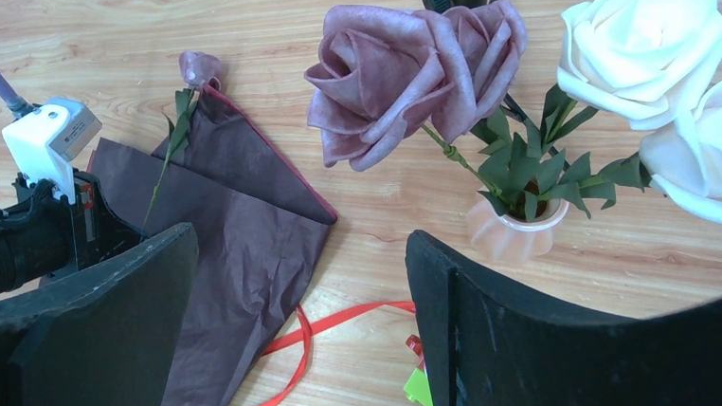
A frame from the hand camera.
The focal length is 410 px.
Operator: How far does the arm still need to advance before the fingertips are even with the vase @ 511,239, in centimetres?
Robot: 4.0 centimetres.
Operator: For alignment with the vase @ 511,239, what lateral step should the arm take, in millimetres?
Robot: 115 millimetres to the right.
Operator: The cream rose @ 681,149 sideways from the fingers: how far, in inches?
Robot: 4.7 inches to the right.
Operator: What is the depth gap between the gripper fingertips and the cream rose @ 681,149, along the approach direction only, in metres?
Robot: 0.008 metres.
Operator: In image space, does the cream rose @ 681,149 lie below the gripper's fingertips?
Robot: No.
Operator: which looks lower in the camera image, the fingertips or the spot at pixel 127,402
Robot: The spot at pixel 127,402.
